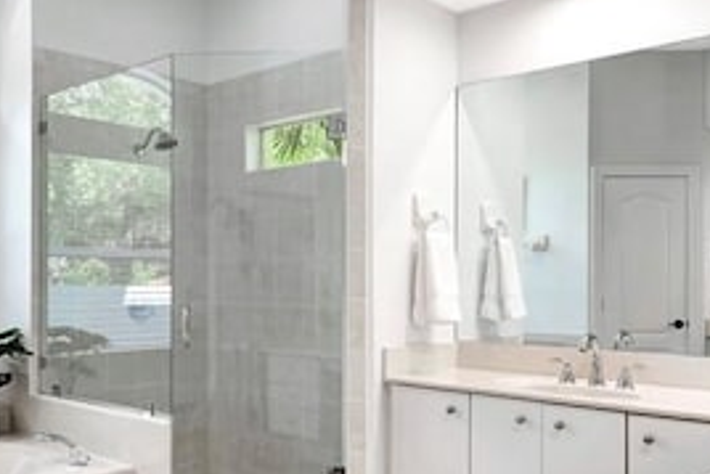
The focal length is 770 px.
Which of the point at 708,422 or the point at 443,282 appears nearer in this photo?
the point at 708,422

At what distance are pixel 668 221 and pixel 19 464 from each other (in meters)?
2.89

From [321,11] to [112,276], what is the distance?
1.83 m

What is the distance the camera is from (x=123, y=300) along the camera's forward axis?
3.63 m

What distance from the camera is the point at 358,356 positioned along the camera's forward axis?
317 centimetres

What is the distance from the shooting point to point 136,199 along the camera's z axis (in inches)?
143

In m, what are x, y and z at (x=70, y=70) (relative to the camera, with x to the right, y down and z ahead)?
(-1.53, -0.90, 3.89)

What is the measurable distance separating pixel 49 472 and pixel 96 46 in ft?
7.57

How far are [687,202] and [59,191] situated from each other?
2761mm

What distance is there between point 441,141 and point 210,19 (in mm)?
1970

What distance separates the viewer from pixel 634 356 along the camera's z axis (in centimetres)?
327

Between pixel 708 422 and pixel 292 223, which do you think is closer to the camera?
pixel 708 422

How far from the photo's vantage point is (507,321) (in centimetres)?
354

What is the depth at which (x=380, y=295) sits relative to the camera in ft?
10.6

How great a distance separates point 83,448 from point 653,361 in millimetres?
2446

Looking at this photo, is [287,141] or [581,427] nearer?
[581,427]

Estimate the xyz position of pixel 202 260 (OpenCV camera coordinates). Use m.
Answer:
(-0.75, 0.12, 3.65)

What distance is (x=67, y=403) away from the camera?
3.54m

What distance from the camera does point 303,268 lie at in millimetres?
3543

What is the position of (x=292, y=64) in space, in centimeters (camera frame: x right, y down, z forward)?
(-31, -80, 359)

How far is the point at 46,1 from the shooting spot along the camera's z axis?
3.80m
